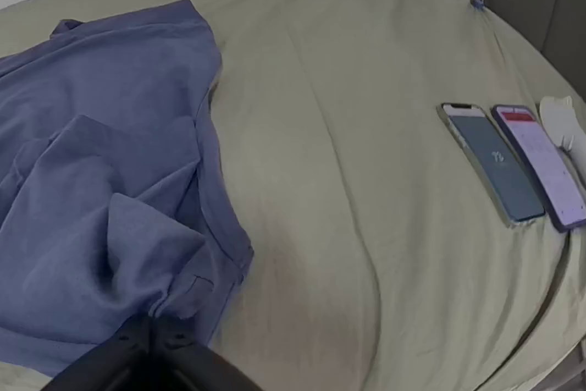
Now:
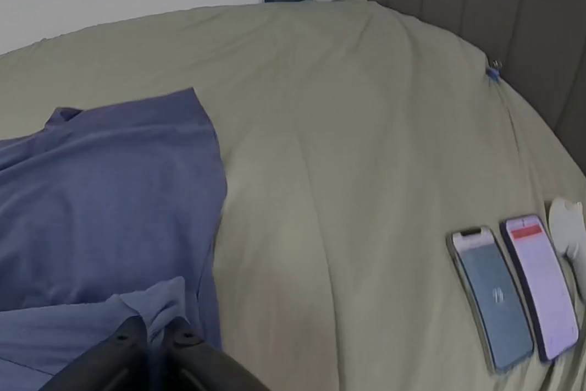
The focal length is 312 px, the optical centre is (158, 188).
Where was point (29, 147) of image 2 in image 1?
[34, 53]
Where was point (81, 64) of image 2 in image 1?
[82, 2]
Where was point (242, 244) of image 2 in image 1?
[238, 101]
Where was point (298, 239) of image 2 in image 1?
[293, 98]
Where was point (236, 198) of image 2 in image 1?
[230, 71]
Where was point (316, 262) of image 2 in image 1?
[312, 114]
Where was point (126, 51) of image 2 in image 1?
out of view
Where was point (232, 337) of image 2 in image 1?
[233, 171]
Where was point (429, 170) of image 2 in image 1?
[417, 60]
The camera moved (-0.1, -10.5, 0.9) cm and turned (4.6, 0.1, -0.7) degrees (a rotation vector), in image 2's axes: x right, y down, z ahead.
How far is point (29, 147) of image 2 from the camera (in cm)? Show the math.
Match in image 1: (34, 53)
Lens distortion: too large to triangulate
Estimated depth ~ 40.1 cm
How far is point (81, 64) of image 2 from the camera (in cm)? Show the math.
Match in image 1: (82, 2)
Lens distortion: too large to triangulate
Estimated depth ~ 64.7 cm
